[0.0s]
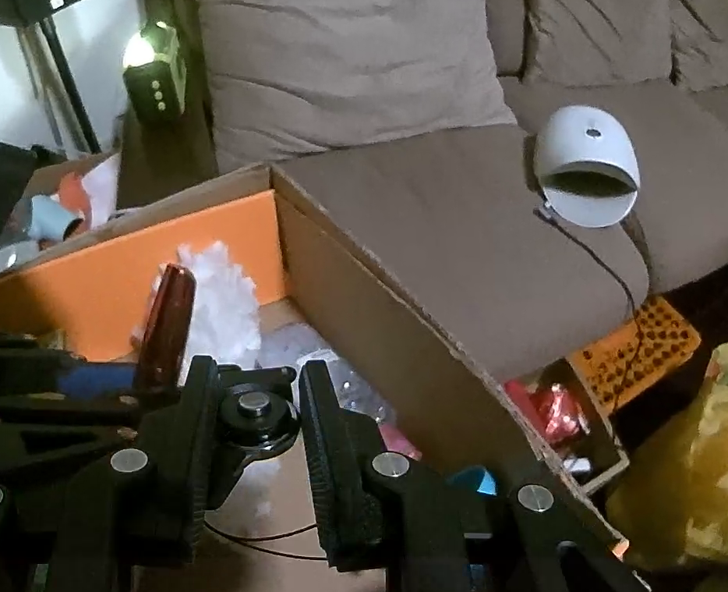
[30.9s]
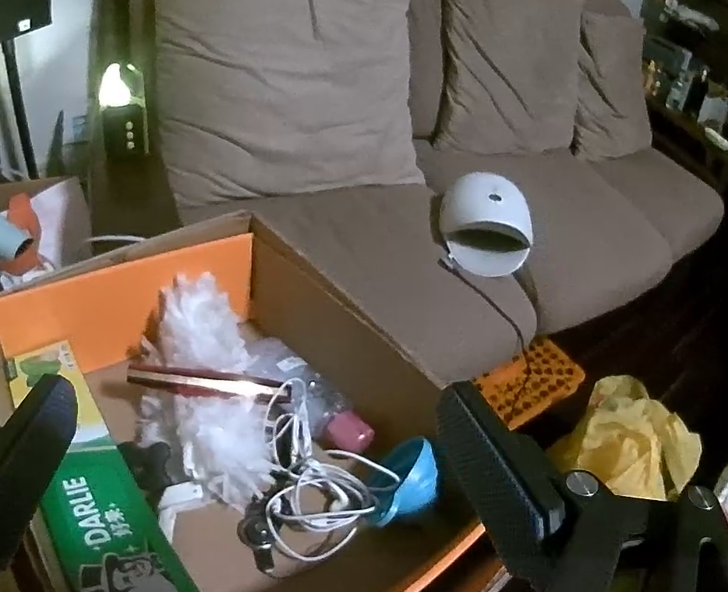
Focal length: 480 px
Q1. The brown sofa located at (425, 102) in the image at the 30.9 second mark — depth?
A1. 1067 mm.

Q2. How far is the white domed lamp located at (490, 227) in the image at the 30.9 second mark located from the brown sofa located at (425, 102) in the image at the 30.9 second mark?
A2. 451 mm.

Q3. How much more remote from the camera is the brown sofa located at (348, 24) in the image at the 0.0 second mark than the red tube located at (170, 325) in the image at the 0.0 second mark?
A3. 476 mm.

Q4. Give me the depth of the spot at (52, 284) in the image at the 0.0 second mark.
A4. 261 mm.

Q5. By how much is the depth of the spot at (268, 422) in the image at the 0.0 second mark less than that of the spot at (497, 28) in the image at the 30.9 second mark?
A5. 908 mm.

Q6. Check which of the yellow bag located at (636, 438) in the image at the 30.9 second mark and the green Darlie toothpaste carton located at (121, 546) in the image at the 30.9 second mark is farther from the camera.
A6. The yellow bag.

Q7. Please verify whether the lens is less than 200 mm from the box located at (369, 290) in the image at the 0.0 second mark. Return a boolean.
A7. False

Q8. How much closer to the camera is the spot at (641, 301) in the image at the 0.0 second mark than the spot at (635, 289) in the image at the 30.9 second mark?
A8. 376 mm.

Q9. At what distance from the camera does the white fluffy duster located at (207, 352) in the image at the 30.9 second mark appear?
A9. 325 mm.

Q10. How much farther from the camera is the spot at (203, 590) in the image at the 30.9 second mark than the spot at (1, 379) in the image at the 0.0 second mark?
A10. 91 mm.

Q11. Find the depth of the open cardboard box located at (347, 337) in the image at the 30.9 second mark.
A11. 354 mm.

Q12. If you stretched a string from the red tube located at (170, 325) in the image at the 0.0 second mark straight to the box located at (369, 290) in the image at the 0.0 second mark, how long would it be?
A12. 112 mm.

